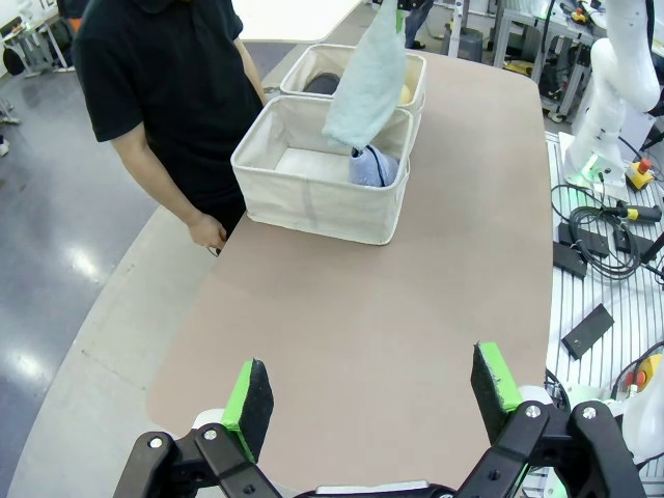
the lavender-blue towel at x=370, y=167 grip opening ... 5.9 centimetres
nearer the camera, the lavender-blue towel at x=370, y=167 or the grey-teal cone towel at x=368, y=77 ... the grey-teal cone towel
